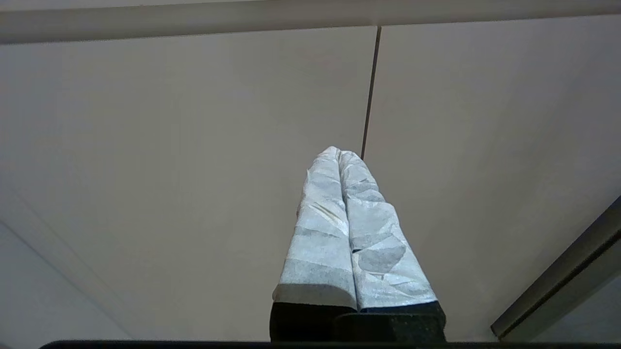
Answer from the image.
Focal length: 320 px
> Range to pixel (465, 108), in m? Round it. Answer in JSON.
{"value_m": 0.38}
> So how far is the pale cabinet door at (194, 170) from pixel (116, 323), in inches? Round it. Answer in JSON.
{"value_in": 17}
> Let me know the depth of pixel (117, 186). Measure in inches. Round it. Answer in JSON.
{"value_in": 15}
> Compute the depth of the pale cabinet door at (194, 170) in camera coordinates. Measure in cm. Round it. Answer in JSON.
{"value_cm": 37}
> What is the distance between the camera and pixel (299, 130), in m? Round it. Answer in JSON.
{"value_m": 0.35}
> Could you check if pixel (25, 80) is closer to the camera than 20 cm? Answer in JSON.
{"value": false}
